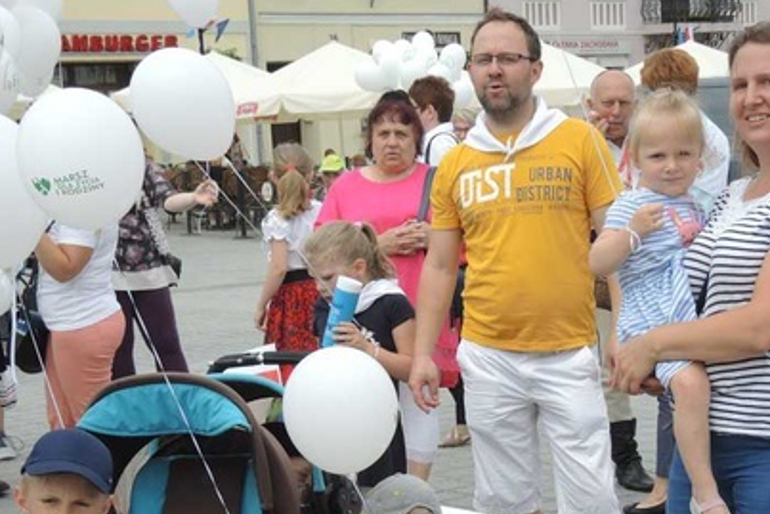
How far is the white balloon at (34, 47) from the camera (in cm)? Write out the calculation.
Edge pixels: (32, 7), (35, 79)
Physical size ≈ 35.7 cm
Apparent size = sqrt((35 - 32)^2 + (79 - 7)^2) = 72 px
Focal length ≈ 1500 px
Depth = focal length * physical size / apparent size = 1500 * 35.7 / 72 = 743.8 cm
